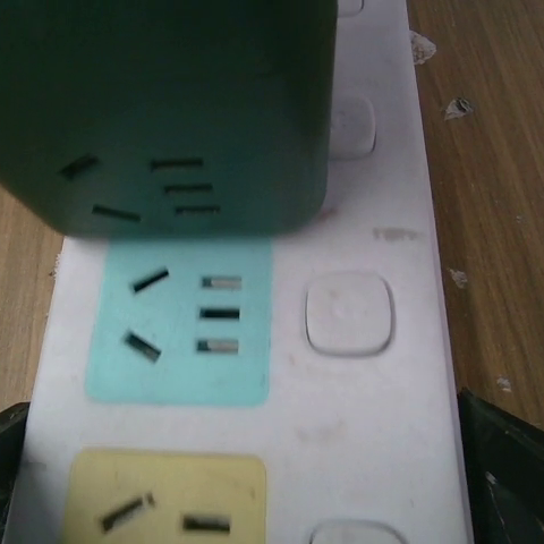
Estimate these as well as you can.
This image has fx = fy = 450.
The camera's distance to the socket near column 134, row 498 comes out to 7.1 cm.
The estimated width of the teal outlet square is 3.3 cm.
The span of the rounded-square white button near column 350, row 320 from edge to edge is 1.5 cm.
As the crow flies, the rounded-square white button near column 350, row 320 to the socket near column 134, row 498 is 4.7 cm.
